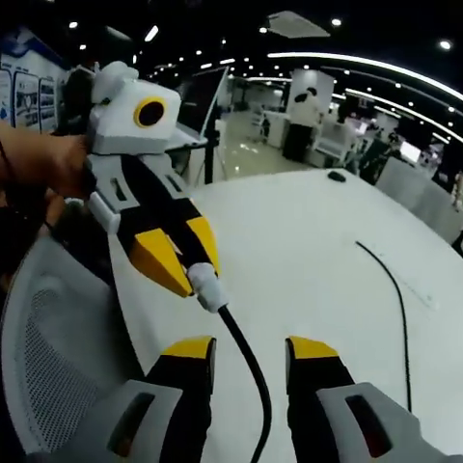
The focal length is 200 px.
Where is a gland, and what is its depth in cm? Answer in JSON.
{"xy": [204, 285], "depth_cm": 11.4}
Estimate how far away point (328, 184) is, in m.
0.81
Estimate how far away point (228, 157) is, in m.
3.08
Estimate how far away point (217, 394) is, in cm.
20.9
